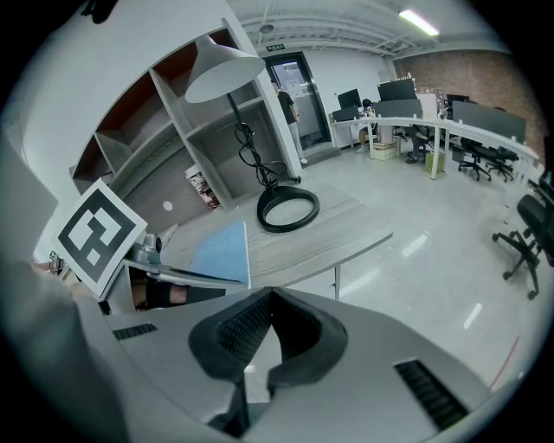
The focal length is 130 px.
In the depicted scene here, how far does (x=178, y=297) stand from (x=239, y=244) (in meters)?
0.179

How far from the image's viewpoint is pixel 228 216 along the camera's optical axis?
0.407 meters

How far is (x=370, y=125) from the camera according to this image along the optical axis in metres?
1.628

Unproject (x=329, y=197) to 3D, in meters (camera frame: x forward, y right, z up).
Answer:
(0.283, 0.127, 0.062)

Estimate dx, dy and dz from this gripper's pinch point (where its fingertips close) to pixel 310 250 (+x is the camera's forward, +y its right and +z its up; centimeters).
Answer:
(8.8, 6.2, 1.3)

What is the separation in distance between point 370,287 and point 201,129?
3.577 feet

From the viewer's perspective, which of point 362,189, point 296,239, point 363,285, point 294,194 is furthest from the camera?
point 362,189

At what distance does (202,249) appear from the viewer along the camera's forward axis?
0.308 metres

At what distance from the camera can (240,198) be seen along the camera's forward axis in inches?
19.75

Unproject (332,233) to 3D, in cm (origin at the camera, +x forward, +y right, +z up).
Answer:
(20.3, 9.6, -1.4)

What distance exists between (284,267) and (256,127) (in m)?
0.493

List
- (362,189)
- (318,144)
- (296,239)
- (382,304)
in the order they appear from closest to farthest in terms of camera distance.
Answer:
(296,239)
(382,304)
(362,189)
(318,144)

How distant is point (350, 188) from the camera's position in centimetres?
156.3

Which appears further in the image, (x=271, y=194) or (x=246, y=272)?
(x=271, y=194)

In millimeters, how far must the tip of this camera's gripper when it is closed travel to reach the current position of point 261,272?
92

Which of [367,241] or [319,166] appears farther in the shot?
[319,166]

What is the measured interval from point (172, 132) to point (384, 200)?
177.2cm

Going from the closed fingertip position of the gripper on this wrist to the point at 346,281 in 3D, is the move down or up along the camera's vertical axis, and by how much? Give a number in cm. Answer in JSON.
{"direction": "down", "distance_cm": 31.6}

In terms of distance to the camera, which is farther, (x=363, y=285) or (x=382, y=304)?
(x=363, y=285)

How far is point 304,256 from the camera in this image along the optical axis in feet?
0.625

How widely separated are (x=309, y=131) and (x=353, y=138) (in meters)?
1.219

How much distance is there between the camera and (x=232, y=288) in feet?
0.429

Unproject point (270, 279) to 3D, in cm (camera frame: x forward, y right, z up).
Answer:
(18.0, -0.5, -8.0)

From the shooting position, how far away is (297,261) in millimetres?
189

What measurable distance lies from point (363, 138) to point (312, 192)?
327.4 centimetres

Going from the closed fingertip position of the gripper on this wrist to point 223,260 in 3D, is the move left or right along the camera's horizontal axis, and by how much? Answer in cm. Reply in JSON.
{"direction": "left", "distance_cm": 9.2}

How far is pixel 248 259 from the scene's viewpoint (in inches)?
9.01
